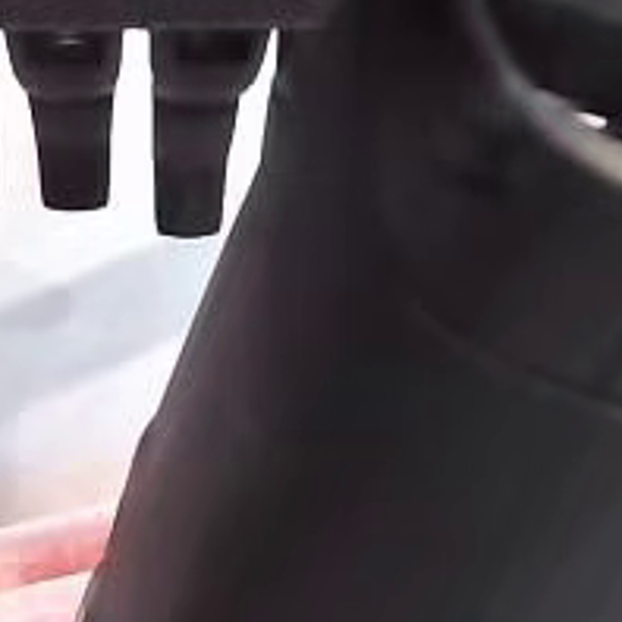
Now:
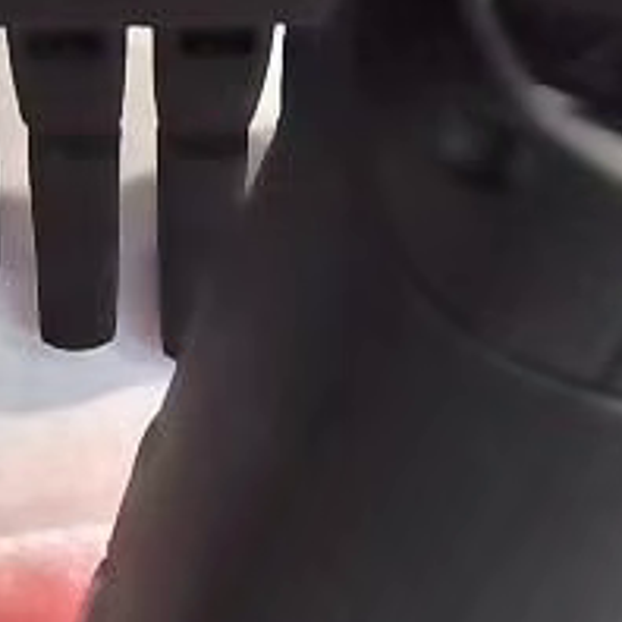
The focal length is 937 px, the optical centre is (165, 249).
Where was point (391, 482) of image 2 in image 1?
[324, 468]
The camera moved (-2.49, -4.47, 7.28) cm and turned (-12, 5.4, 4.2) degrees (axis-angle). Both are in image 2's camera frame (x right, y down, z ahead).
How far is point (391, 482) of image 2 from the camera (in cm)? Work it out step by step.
In image 1: (324, 468)
Lens distortion: small
Corrected for the turn = (324, 468) rotated by (12, -5.4, -4.2) degrees = (239, 258)
Parallax in y = 258 - 482 = -224 px
Pixels from centre = 258 - 249 = 9 px
Depth = (focal length · move down - pixels from centre · move ahead) / parallax = (937 · (-4.47) - 9 · 7.28) / (-224) = (-4188.39 - 65.52) / (-224) = -4253.91 / (-224) = 19.0 cm
